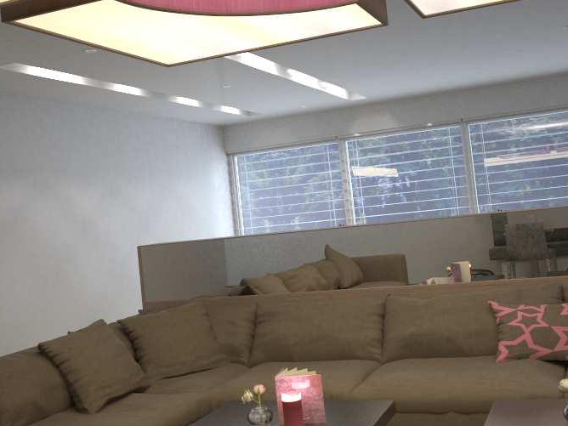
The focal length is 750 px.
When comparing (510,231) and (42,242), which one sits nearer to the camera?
(510,231)

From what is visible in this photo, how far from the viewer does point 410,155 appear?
10431 mm

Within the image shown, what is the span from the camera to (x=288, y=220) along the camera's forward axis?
11.1m

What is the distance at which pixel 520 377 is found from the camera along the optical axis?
290cm

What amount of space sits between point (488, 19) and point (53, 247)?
15.3 feet

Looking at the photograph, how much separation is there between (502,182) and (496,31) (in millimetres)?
3693

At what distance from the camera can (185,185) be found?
10126 millimetres

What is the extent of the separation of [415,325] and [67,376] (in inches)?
59.7

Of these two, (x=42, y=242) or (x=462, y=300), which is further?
(x=42, y=242)

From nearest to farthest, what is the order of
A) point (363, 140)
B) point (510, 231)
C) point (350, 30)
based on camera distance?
point (350, 30)
point (510, 231)
point (363, 140)

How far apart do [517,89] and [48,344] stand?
7.98m

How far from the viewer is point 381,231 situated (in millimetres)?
3824

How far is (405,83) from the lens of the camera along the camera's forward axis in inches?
352

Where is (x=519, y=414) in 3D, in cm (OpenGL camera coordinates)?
(74, -63, -238)

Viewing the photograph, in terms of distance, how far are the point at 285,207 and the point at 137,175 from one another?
278cm

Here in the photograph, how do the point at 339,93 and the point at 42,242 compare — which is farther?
the point at 339,93

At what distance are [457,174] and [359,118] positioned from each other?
5.15 feet

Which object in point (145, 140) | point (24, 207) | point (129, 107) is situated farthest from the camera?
point (145, 140)

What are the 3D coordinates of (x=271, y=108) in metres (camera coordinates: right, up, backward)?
(-0.16, 1.39, -9.90)

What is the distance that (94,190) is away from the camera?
27.1 feet

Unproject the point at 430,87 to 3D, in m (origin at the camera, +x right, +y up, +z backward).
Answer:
(1.86, 1.59, -9.43)

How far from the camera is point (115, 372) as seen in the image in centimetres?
324

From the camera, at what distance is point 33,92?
23.5 ft
